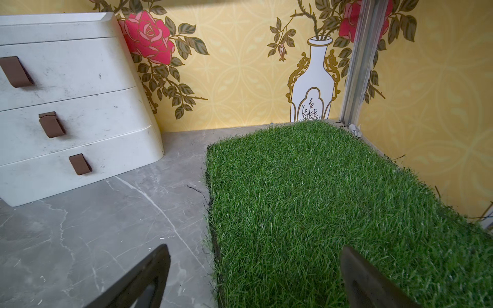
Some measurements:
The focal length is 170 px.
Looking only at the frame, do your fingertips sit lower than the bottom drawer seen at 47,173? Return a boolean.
True.
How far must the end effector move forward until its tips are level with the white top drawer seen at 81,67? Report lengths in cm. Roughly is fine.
The white top drawer seen at 81,67 is 25 cm ahead.
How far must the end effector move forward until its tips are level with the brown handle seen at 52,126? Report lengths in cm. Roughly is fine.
The brown handle seen at 52,126 is 22 cm ahead.
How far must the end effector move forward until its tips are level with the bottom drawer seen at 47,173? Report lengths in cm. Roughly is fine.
The bottom drawer seen at 47,173 is 21 cm ahead.
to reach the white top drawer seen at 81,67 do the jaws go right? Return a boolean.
False
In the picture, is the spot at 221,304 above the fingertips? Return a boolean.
False.
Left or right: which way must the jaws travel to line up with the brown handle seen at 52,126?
Left, that's it.
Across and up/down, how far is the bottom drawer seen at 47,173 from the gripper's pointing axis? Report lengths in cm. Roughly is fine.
In the tool frame, pointing the fingers straight at the bottom drawer seen at 47,173 calls for a shift of 38 cm to the left and 8 cm down.
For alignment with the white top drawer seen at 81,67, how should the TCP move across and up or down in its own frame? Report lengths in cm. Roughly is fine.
Aligning the claw with the white top drawer seen at 81,67 in the end effector's frame takes 29 cm to the left and 8 cm up.
